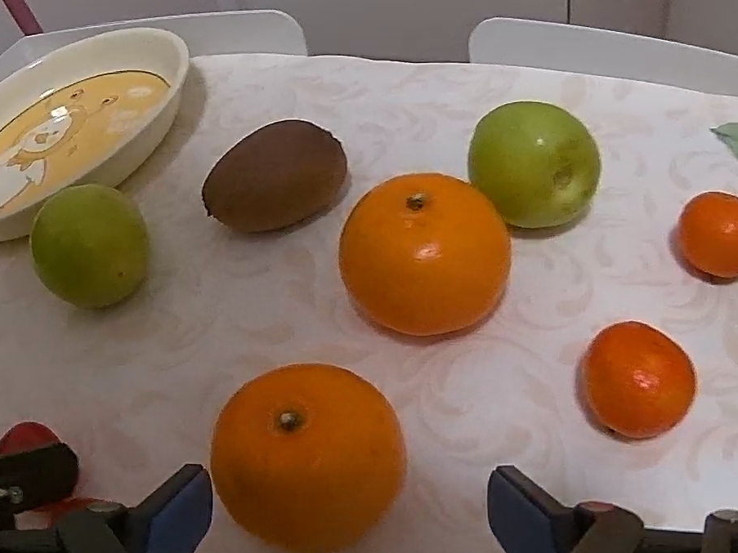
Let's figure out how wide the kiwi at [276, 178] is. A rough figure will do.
around 6 cm
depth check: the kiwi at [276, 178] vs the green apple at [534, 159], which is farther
the kiwi
